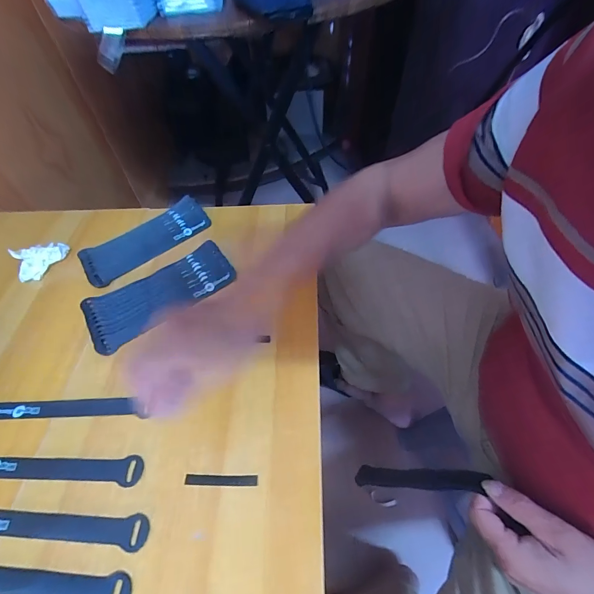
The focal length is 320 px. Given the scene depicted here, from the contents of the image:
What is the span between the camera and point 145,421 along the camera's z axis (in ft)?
1.13

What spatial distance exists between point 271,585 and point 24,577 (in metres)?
0.22

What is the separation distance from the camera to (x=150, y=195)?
1.32 meters

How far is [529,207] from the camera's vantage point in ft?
0.78

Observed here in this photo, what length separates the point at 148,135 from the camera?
1.36 meters

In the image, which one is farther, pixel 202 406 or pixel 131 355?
pixel 131 355

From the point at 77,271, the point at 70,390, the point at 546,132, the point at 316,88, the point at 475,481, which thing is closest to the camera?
the point at 546,132

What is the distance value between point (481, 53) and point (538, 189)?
92.7 cm

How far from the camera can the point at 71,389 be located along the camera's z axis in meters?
0.38

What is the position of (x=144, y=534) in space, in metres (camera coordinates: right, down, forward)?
(-0.139, 0.216, 0.288)

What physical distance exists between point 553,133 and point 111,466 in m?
0.47

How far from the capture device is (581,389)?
9.26 inches

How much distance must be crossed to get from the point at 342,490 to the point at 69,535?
23.17 inches

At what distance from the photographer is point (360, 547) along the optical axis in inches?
25.72

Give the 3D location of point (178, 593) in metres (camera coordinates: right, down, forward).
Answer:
(-0.099, 0.247, 0.264)

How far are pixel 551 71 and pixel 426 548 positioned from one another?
78.1 centimetres

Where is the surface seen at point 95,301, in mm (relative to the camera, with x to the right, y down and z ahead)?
(-279, 7, 438)

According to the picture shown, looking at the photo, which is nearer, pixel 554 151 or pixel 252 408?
pixel 554 151

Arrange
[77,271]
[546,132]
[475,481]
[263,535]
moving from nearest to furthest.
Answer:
[546,132] < [263,535] < [475,481] < [77,271]

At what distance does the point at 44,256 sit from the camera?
0.47 m

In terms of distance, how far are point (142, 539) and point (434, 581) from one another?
1.876 feet

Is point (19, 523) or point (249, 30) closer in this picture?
point (19, 523)

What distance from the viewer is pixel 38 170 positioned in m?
0.74
